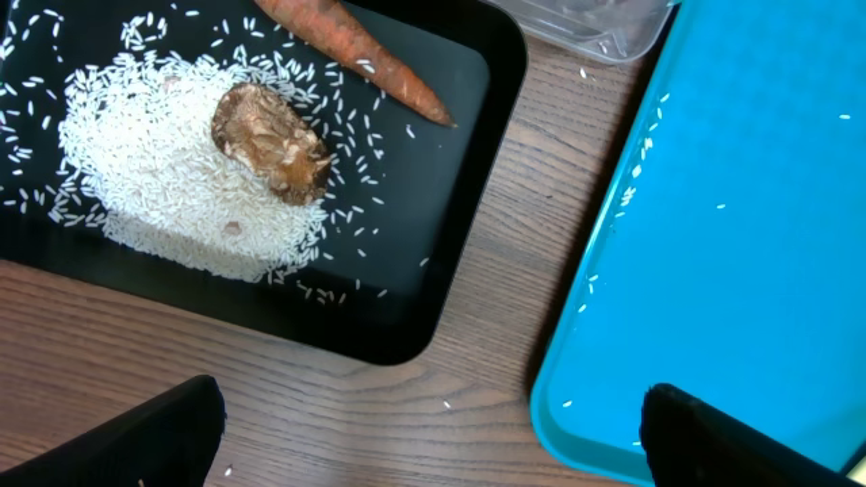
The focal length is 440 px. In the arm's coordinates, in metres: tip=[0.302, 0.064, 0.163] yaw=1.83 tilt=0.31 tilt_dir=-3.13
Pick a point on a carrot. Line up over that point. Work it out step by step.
Carrot: pixel (320, 20)
Spot straight below the gripper: (410, 258)
Offset right in the image ≈ -0.045 m
Offset up in the image ≈ 0.124 m
Image right, in the arm's axes = (cos(yaw), sin(yaw)) = (cos(1.83), sin(1.83)) = (-0.256, 0.967)
Image up, in the arm's axes = (-sin(yaw), cos(yaw)) = (-0.967, -0.256)
Move = offset right * image right + offset up * image up = -0.045 * (-0.256, 0.967) + 0.124 * (-0.967, -0.256) = (-0.108, -0.075) m
Goal = tip + move = (0.302, 0.064) + (-0.108, -0.075) = (0.194, -0.011) m
Distance to move = sqrt((-0.108)^2 + (-0.075)^2) = 0.131 m
Lined up before moving (within 0.02 m)? 0.131 >= 0.02, so no
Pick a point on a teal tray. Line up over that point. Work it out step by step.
Teal tray: pixel (713, 306)
Spot straight below the gripper: (410, 258)
Offset right in the image ≈ 0.195 m
Offset up in the image ≈ -0.033 m
Image right, in the arm's axes = (cos(yaw), sin(yaw)) = (cos(1.83), sin(1.83)) = (-0.256, 0.967)
Image up, in the arm's axes = (-sin(yaw), cos(yaw)) = (-0.967, -0.256)
Move = offset right * image right + offset up * image up = 0.195 * (-0.256, 0.967) + (-0.033) * (-0.967, -0.256) = (-0.018, 0.197) m
Goal = tip + move = (0.302, 0.064) + (-0.018, 0.197) = (0.284, 0.261) m
Distance to move = sqrt((-0.018)^2 + 0.197^2) = 0.198 m
Lined up before moving (within 0.02 m)? 0.198 >= 0.02, so no
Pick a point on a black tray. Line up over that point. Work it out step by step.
Black tray: pixel (455, 38)
Spot straight below the gripper: (410, 258)
Offset right in the image ≈ 0.024 m
Offset up in the image ≈ 0.123 m
Image right, in the arm's axes = (cos(yaw), sin(yaw)) = (cos(1.83), sin(1.83)) = (-0.256, 0.967)
Image up, in the arm's axes = (-sin(yaw), cos(yaw)) = (-0.967, -0.256)
Move = offset right * image right + offset up * image up = 0.024 * (-0.256, 0.967) + 0.123 * (-0.967, -0.256) = (-0.125, -0.008) m
Goal = tip + move = (0.302, 0.064) + (-0.125, -0.008) = (0.177, 0.056) m
Distance to move = sqrt((-0.125)^2 + (-0.008)^2) = 0.125 m
Lined up before moving (within 0.02 m)? 0.125 >= 0.02, so no
